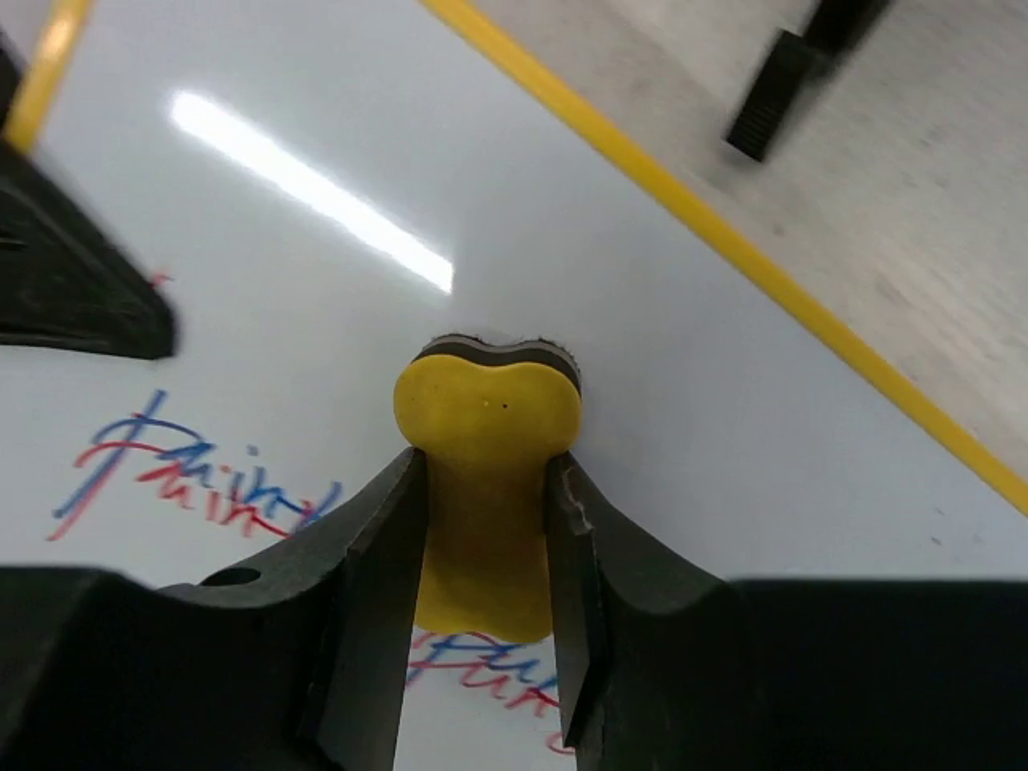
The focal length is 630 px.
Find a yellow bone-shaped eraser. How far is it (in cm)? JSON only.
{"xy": [485, 431], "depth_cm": 13.4}
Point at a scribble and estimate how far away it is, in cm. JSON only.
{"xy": [177, 474], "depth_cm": 16.9}
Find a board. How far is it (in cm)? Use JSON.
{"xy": [675, 370], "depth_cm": 15.4}
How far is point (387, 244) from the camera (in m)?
0.140
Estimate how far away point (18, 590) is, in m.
0.034
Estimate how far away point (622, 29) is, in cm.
20.7
